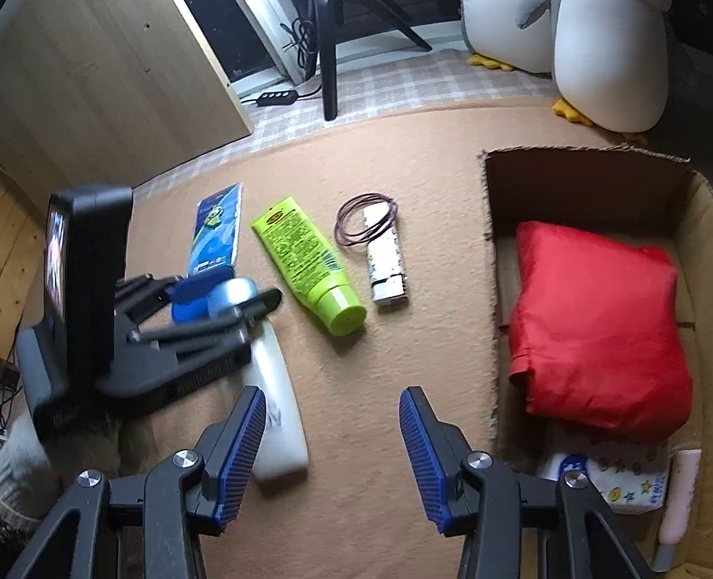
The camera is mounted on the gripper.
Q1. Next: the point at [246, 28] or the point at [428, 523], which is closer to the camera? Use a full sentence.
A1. Looking at the point at [246, 28] and the point at [428, 523], the camera sits closer to the point at [428, 523].

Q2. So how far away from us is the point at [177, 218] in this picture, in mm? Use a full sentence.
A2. Seen from the camera, the point at [177, 218] lies at a depth of 361 mm.

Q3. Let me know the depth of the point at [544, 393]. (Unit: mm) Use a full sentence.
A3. The estimated depth of the point at [544, 393] from the camera is 122 mm.

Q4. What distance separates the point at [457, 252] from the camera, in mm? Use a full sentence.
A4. The estimated depth of the point at [457, 252] from the camera is 229 mm.

